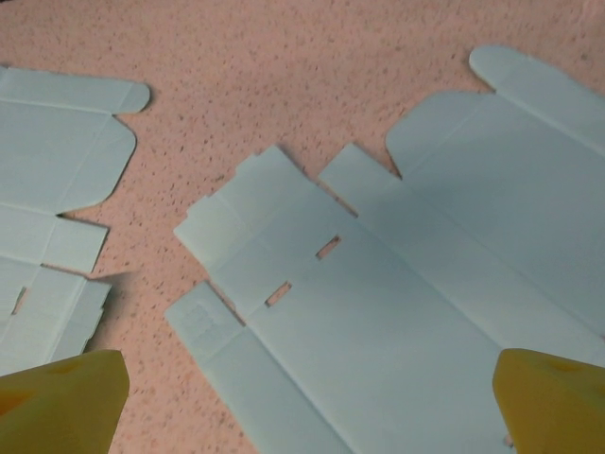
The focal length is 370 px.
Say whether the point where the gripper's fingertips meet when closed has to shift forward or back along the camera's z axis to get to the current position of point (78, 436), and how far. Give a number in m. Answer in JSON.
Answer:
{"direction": "back", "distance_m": 0.017}

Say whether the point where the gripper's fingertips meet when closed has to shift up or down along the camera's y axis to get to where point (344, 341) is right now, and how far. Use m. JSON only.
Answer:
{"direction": "down", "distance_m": 0.033}

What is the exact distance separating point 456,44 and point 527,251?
0.178 m

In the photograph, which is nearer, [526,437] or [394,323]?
[526,437]

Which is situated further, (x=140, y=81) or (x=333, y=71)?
(x=140, y=81)

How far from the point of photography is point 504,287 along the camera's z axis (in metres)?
0.221

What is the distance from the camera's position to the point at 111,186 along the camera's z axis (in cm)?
29.6

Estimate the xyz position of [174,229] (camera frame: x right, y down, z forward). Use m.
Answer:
(-0.095, -0.001, 0.272)

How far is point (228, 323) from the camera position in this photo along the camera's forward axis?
0.239 m

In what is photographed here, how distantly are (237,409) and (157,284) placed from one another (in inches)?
3.99

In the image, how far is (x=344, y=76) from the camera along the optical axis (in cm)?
30.3

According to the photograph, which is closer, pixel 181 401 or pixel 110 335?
pixel 181 401

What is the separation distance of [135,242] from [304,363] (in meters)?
0.153

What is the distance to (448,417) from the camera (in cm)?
20.0

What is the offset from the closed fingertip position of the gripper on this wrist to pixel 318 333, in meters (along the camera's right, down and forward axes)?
(0.007, 0.029, 0.135)

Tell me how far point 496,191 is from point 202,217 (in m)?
0.204

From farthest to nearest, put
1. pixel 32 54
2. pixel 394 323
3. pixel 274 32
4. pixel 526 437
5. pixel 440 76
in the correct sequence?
pixel 32 54 → pixel 274 32 → pixel 440 76 → pixel 394 323 → pixel 526 437

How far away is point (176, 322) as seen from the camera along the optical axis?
0.802 ft

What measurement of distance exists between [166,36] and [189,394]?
324 mm

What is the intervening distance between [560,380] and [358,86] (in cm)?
26.8

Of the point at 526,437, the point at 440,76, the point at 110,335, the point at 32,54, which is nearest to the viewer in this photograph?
the point at 526,437

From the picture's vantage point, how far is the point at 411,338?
8.60 inches

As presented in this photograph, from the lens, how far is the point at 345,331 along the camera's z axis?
8.91 inches

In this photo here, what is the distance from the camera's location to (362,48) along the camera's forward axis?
1.022 feet

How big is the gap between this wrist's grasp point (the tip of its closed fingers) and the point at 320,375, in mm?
136

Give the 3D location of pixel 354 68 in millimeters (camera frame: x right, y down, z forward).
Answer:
(42, -134, 304)

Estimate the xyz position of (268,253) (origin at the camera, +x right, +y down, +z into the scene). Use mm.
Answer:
(-24, 15, 254)
